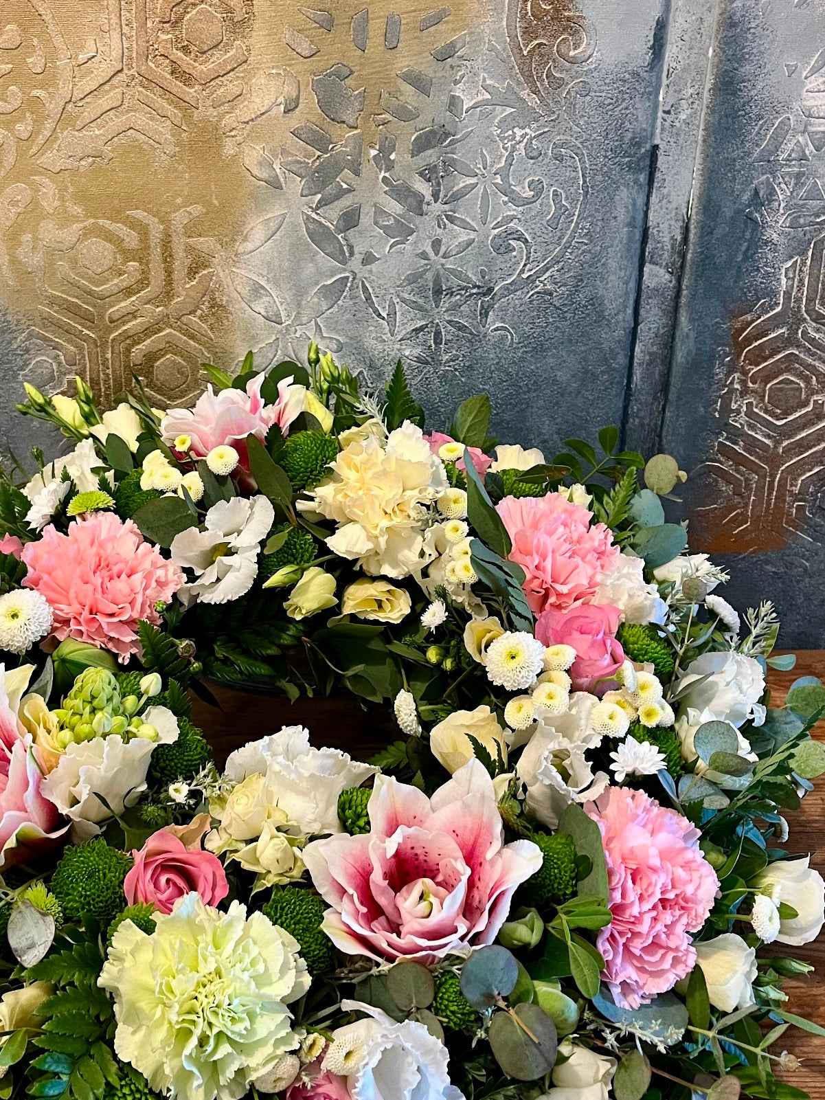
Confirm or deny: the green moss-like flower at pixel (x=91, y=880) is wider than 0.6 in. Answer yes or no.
yes
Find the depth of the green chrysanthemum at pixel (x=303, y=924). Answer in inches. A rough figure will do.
Estimated at 19 in.
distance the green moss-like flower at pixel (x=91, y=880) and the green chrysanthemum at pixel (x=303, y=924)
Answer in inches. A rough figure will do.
3 in
